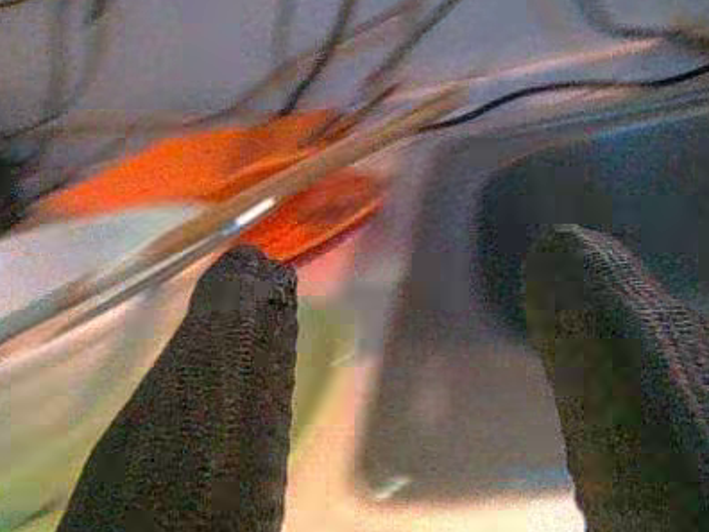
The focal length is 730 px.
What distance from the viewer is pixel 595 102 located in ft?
1.851

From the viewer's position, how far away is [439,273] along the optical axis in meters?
0.350

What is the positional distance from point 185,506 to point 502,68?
578mm

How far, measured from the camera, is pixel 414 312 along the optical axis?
1.027 ft

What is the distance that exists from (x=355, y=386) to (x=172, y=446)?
7.92 inches

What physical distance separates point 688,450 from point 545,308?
33mm

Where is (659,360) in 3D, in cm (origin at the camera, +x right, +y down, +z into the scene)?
(2.9, 0.9, 7.0)

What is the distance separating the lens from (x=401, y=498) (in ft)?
0.673

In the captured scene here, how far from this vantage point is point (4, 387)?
177 millimetres

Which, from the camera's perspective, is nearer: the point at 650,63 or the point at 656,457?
the point at 656,457

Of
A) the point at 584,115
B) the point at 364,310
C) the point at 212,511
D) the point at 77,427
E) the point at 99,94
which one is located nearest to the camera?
the point at 212,511

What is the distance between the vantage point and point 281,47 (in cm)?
60.0

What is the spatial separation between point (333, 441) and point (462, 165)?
31.0 centimetres

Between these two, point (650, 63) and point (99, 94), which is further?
point (99, 94)

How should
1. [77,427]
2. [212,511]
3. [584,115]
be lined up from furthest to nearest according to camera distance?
[584,115] → [77,427] → [212,511]

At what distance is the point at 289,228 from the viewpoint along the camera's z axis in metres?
0.440

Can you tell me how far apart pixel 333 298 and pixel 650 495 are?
286mm

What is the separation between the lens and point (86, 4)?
61.5 cm

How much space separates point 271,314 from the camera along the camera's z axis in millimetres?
90

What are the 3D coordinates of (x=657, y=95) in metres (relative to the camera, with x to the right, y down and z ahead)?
(0.234, -0.131, 0.544)

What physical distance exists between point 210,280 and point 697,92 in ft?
1.730

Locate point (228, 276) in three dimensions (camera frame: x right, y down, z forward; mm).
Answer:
(-16, 1, 90)

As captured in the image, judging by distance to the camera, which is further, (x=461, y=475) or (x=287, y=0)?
(x=287, y=0)
